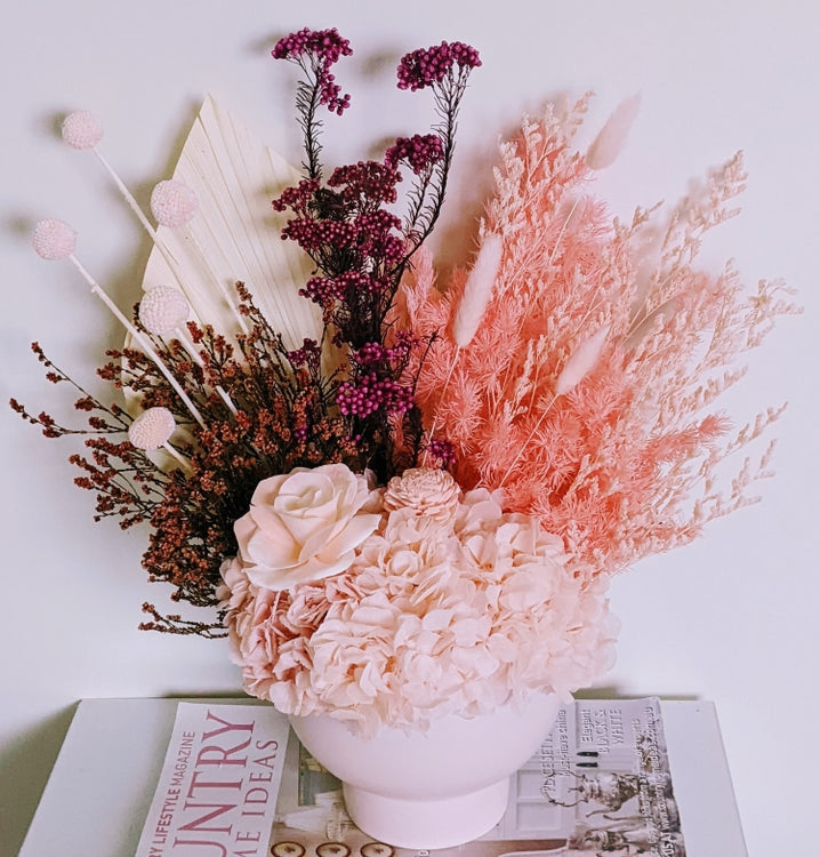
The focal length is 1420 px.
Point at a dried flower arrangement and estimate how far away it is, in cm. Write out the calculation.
Position in the image: (428, 418)
Endpoints: (149, 567), (742, 178)
Size in pixels = √((742 - 149)² + (567 - 178)²) = 709 px
True size ≈ 39.3 cm
Distance from the camera = focal length × true size / size in pixels = 1420 × 39.3 / 709 = 78.7 cm
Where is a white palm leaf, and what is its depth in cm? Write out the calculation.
Position in the image: (234, 231)
Endpoints: (205, 101), (287, 345)
Size in pixels = √((287 - 205)² + (345 - 101)²) = 257 px
True size ≈ 15.1 cm
Distance from the camera = focal length × true size / size in pixels = 1420 × 15.1 / 257 = 83.4 cm
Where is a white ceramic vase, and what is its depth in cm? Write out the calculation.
Position in the image: (429, 770)
Endpoints: (343, 782), (537, 747)
Size in pixels = √((537 - 343)² + (782 - 747)²) = 197 px
True size ≈ 11.2 cm
Distance from the camera = focal length × true size / size in pixels = 1420 × 11.2 / 197 = 80.7 cm
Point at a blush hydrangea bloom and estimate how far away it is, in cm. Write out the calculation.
Position in the image: (424, 618)
Endpoints: (232, 646), (605, 594)
Size in pixels = √((605 - 232)² + (646 - 594)²) = 377 px
True size ≈ 20.0 cm
Distance from the camera = focal length × true size / size in pixels = 1420 × 20.0 / 377 = 75.3 cm
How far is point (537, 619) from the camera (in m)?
0.76
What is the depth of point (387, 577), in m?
0.75
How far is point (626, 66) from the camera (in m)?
0.81
